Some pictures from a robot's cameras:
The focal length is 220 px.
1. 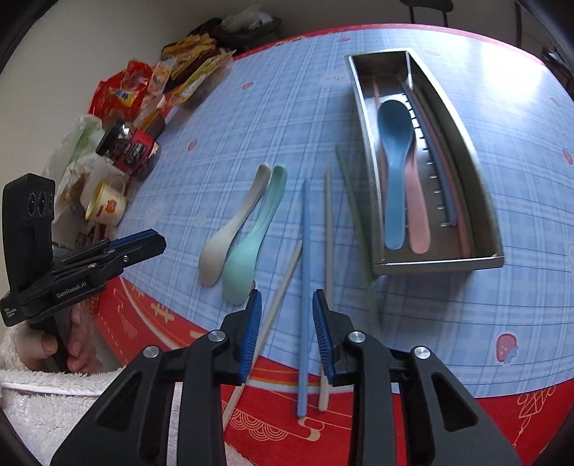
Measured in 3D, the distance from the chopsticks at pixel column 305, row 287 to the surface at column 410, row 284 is 9 cm.
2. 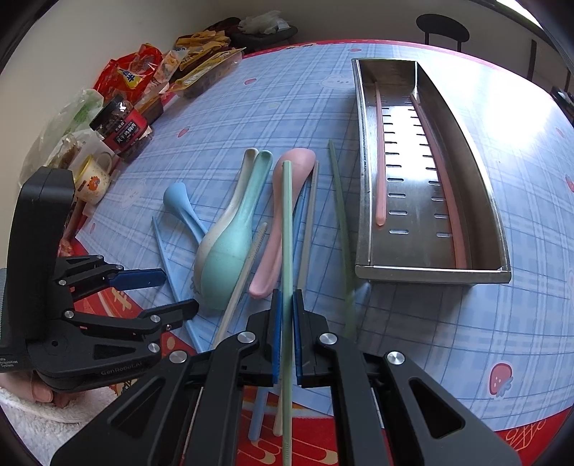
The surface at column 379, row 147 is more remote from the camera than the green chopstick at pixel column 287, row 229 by 4 cm.
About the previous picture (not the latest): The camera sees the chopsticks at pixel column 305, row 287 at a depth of 18 cm.
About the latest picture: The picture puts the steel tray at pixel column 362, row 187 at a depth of 12 cm.
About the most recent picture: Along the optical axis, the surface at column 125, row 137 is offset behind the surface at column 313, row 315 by 22 cm.
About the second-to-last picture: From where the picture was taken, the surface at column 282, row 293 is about 19 cm away.
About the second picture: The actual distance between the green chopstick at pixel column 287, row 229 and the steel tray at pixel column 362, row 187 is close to 5 cm.
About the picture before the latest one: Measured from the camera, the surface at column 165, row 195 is 34 cm away.
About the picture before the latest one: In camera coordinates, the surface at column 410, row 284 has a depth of 15 cm.
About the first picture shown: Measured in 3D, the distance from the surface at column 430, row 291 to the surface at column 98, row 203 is 55 cm.
